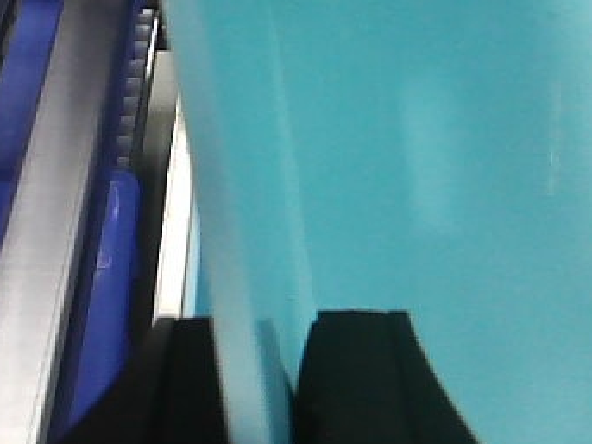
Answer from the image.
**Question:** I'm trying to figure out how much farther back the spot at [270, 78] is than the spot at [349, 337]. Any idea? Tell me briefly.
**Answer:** By about 10.0 cm.

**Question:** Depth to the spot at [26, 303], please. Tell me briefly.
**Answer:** 35.5 cm from the camera.

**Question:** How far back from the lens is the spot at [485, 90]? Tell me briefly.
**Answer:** 21.1 cm from the camera.

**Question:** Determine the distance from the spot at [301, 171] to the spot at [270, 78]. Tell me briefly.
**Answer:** approx 2.4 cm

